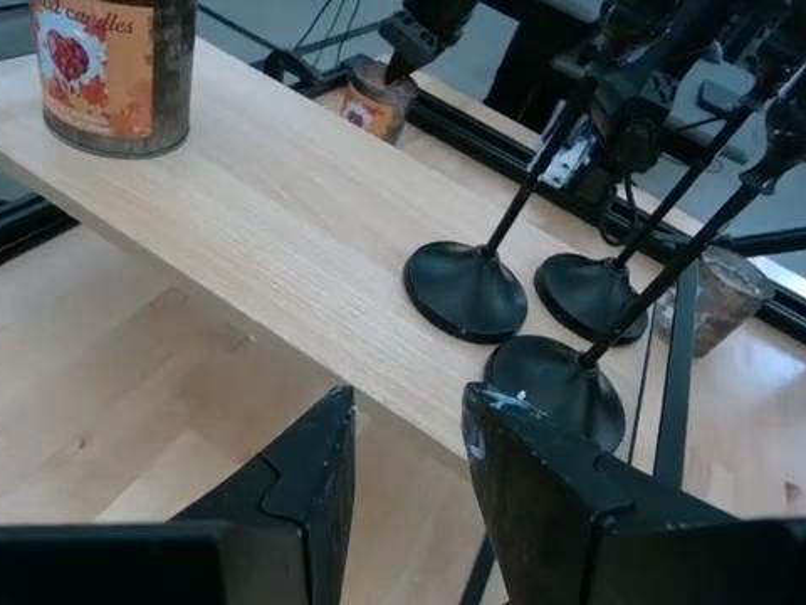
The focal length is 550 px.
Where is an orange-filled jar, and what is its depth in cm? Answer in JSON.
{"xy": [113, 44], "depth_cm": 24.0}
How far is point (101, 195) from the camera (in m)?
0.26
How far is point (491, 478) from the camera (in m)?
0.09
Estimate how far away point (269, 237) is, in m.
0.28
